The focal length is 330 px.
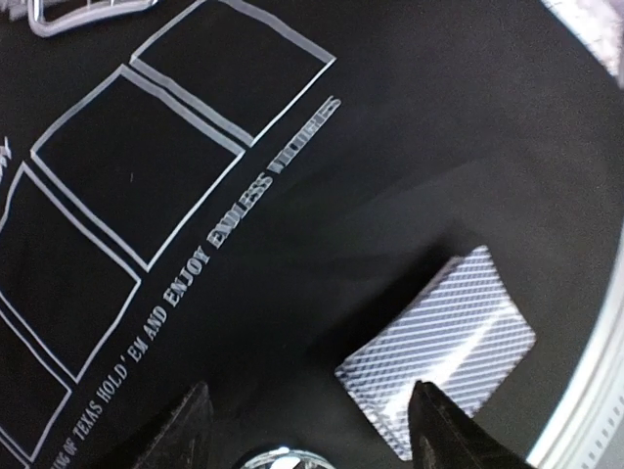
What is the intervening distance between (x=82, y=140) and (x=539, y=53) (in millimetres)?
331

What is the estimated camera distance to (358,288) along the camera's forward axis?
0.156 meters

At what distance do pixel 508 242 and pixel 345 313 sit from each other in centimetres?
10.6

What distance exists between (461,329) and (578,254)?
12.9 centimetres

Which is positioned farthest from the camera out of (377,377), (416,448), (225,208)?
(225,208)

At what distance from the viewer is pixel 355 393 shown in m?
0.126

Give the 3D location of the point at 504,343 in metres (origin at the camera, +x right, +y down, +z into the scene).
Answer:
(0.095, 0.054, 0.140)

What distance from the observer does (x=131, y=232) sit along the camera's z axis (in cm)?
14.2

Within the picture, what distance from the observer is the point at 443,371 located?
0.437 feet

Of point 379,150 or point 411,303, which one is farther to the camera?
point 379,150

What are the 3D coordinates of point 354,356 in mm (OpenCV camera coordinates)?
(18, 50, 131)

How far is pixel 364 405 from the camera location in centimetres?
12.6

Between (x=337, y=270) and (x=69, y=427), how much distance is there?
167 millimetres

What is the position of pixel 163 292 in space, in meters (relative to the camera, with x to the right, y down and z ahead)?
(-0.068, 0.026, 0.141)

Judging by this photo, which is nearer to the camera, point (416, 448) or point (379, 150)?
point (416, 448)

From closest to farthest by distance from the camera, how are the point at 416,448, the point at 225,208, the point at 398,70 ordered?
the point at 416,448, the point at 225,208, the point at 398,70

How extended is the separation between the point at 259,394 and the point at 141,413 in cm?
6.1

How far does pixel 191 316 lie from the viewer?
14.2cm

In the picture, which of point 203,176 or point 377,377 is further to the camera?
point 203,176

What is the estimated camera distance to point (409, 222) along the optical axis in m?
0.164

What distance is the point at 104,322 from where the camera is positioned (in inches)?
5.32

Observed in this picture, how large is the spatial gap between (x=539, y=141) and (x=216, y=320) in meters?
0.229

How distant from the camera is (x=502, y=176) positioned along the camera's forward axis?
0.178m
